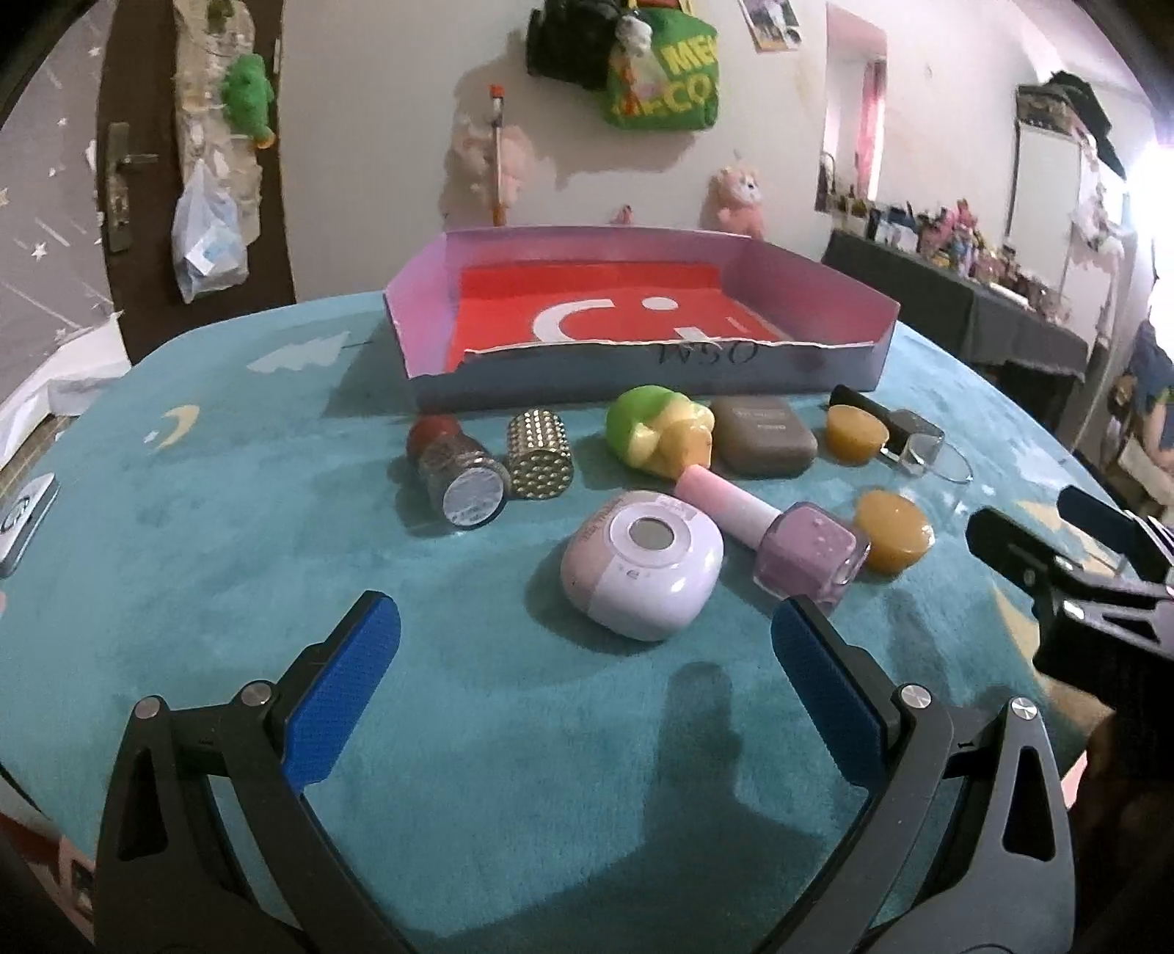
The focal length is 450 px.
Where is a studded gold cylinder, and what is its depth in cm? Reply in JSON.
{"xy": [539, 456], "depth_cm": 17.1}
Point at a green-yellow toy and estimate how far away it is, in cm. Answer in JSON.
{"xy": [656, 434], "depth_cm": 17.8}
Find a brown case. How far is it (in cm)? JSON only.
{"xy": [763, 436], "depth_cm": 19.2}
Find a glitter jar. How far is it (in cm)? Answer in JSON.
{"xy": [459, 478], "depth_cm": 15.3}
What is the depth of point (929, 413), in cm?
25.9
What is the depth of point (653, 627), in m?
0.120
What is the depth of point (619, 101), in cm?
88.3
